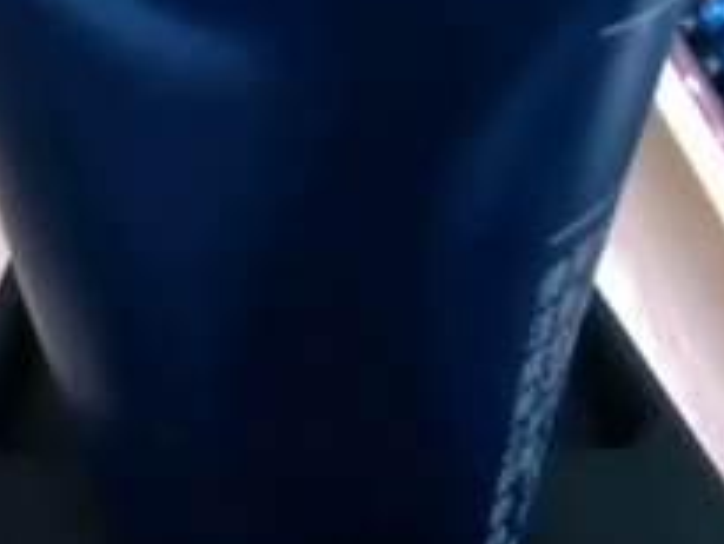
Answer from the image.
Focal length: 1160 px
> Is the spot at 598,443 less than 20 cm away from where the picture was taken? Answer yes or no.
Yes.
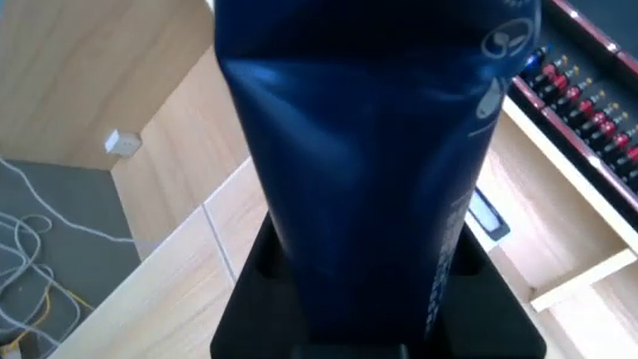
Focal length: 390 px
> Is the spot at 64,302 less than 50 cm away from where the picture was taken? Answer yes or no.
No.
